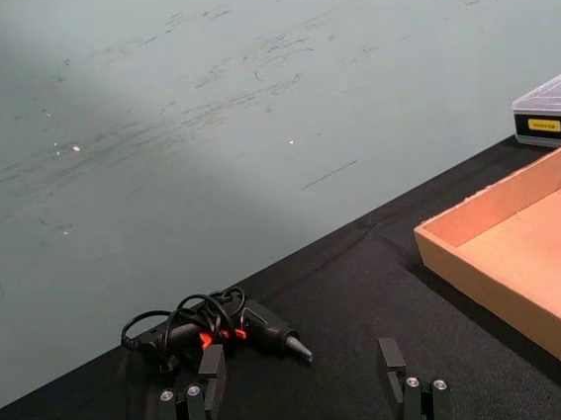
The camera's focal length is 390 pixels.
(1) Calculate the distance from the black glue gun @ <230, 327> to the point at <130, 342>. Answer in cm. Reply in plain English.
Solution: 8.4 centimeters
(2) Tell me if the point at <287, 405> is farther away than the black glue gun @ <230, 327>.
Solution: no
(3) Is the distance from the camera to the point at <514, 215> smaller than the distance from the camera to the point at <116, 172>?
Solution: yes
